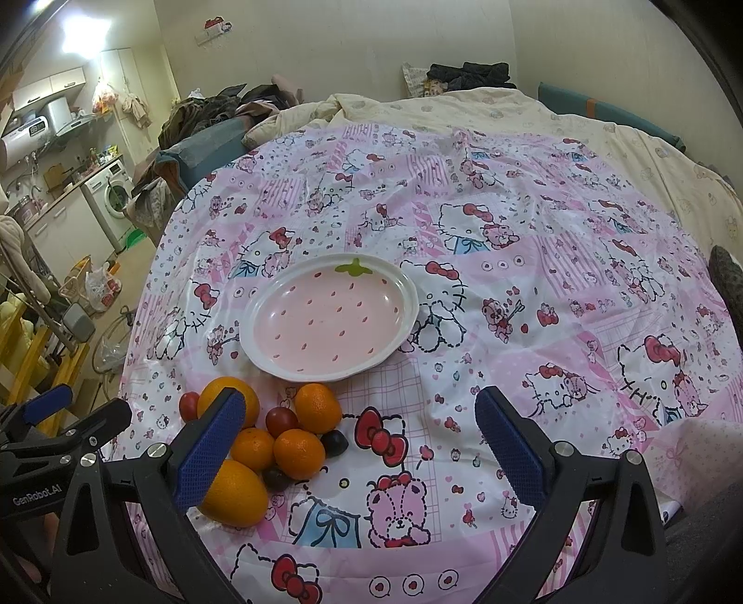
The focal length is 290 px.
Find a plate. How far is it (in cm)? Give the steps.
Position in the image: (331, 315)
Edge pixels: (241, 345), (416, 291)
Apparent span = √((416 − 241)² + (345 − 291)²) = 183 px
Real span ≈ 19.7 cm
Distance = focal length × real span ÷ apparent span = 290 × 19.7 ÷ 183 = 31.2 cm
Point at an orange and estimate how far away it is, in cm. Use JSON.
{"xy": [297, 449], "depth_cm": 19.9}
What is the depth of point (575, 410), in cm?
18.7
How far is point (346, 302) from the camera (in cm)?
34.8
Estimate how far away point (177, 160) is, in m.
0.450
